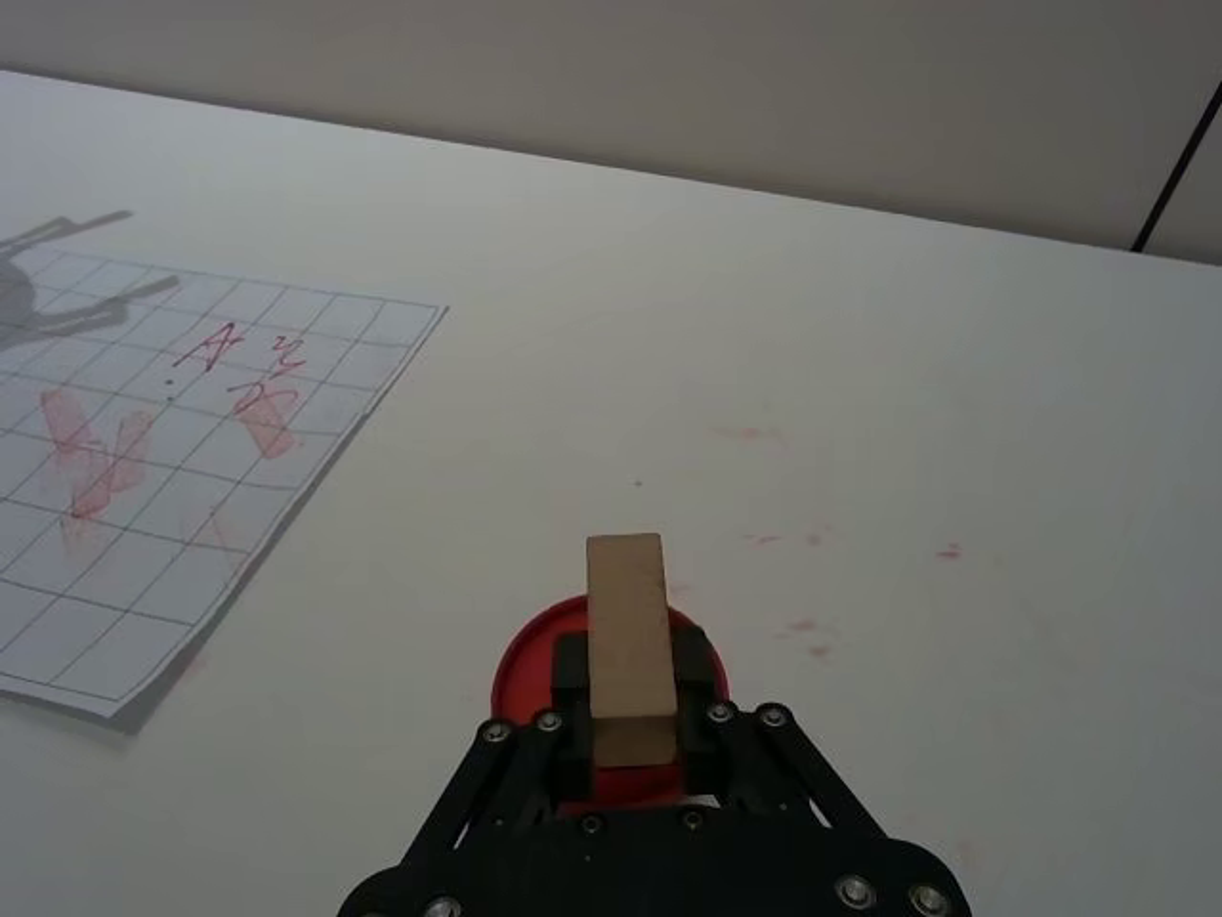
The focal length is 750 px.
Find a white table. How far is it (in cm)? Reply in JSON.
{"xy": [860, 383], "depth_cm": 30.6}
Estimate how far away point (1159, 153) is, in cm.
35.1
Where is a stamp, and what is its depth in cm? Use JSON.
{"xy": [629, 648], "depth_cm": 16.1}
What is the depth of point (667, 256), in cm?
37.2
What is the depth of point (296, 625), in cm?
23.2
